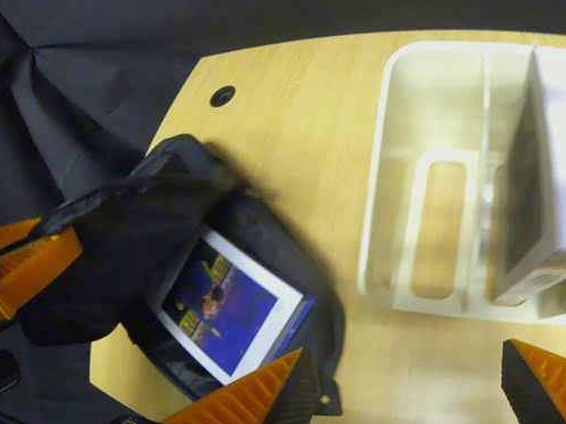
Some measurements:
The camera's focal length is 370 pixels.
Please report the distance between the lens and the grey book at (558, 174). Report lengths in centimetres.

13.8

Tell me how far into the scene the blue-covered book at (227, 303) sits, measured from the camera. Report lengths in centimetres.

42.6

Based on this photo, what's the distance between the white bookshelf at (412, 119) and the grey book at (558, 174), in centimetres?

23.0

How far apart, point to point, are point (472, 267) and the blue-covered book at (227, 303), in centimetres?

28.9

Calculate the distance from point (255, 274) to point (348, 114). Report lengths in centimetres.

29.1

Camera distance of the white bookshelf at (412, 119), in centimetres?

35.0

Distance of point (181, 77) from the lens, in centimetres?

86.6

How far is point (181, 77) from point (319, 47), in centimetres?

42.6

